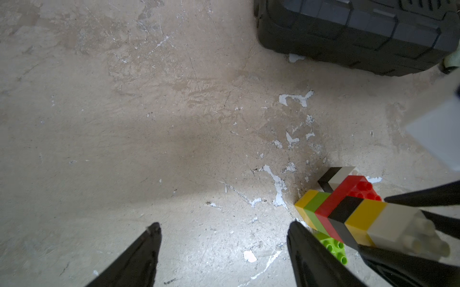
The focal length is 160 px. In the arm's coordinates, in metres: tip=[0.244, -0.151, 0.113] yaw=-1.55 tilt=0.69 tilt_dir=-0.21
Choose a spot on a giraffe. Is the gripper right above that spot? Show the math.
Giraffe: at (348, 211)
Where the gripper would land: (212, 203)
Gap right in the picture: about 0.118 m
Gap up in the picture: about 0.001 m
Picture right, in the arm's axes = (cos(yaw), sin(yaw)) = (cos(-1.55), sin(-1.55)) = (0.021, -1.000)
Picture up, in the arm's axes = (-sin(yaw), cos(yaw)) = (1.000, 0.021)
Move = gap right * picture right + gap up * picture up = 0.118 * (0.021, -1.000) + 0.001 * (1.000, 0.021) = (0.003, -0.118) m
Target = tip + move = (0.244, -0.151) + (0.003, -0.118) = (0.247, -0.269) m
Distance to move = sqrt(0.003^2 + (-0.118)^2) = 0.118 m
Lined up (within 0.02 m)? 0.118 >= 0.02, so no
